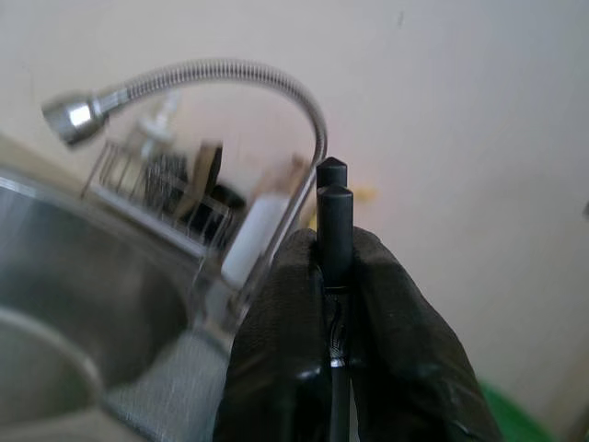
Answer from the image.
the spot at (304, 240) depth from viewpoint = 4 inches
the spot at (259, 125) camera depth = 21 inches
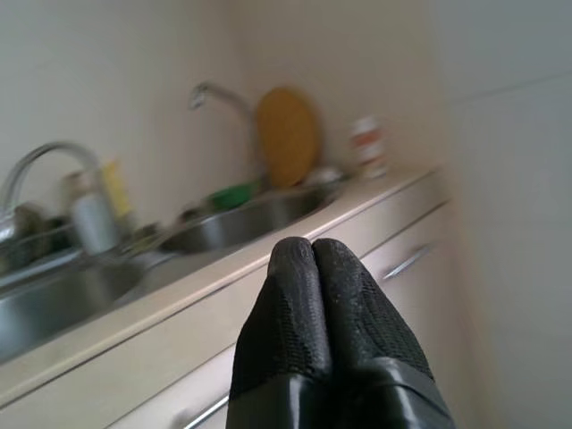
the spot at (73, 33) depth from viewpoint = 32 inches
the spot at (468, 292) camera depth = 32 inches
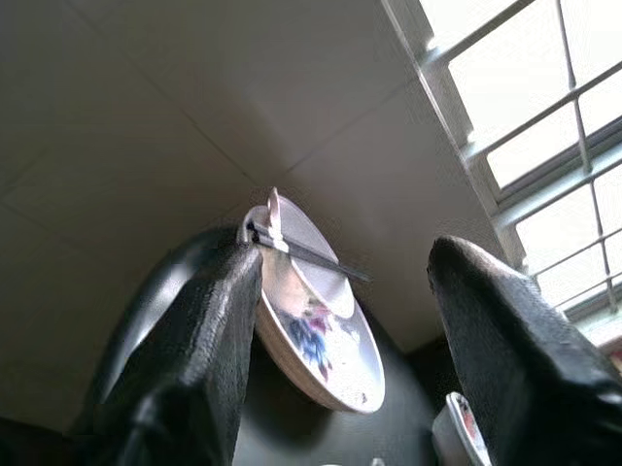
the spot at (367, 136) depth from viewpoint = 19 inches
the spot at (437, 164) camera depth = 21 inches
